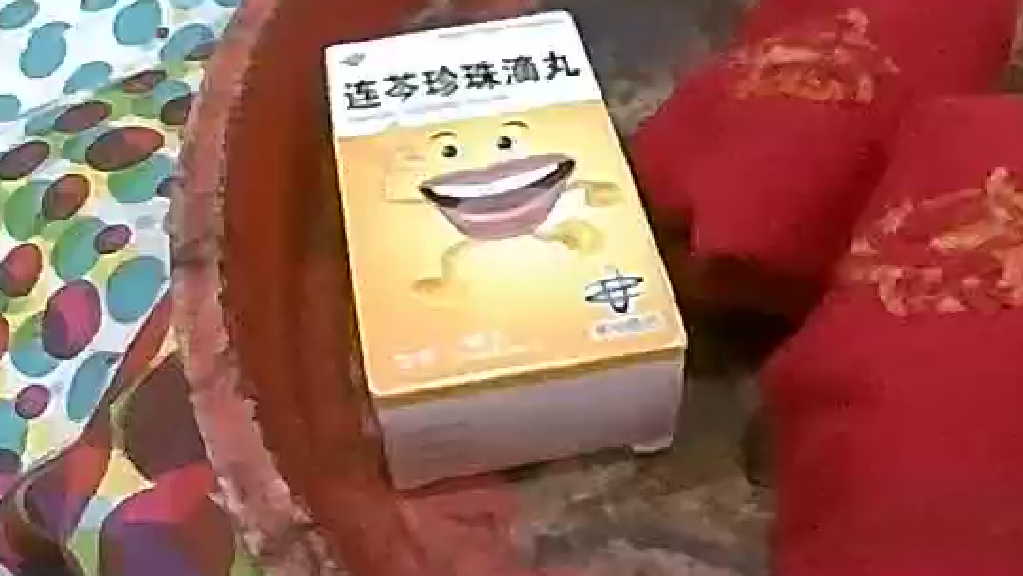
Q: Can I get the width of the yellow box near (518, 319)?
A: 49 millimeters
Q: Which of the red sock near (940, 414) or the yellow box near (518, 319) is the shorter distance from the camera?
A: The red sock
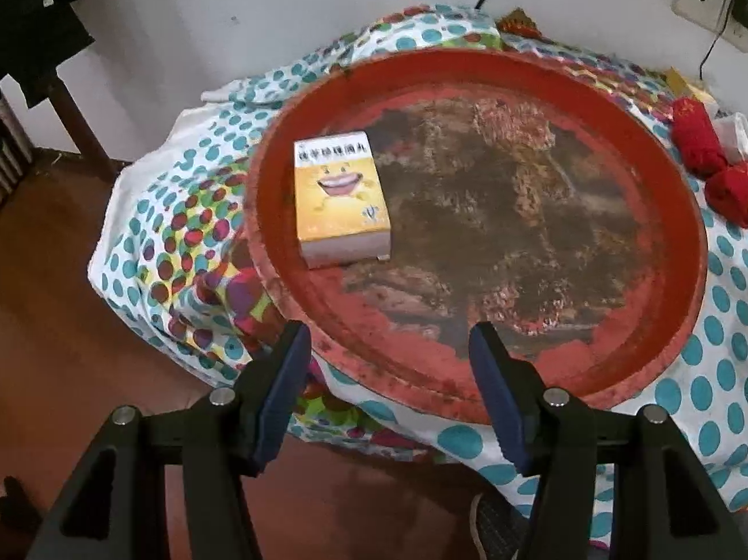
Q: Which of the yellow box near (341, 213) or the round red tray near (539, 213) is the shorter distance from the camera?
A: The yellow box
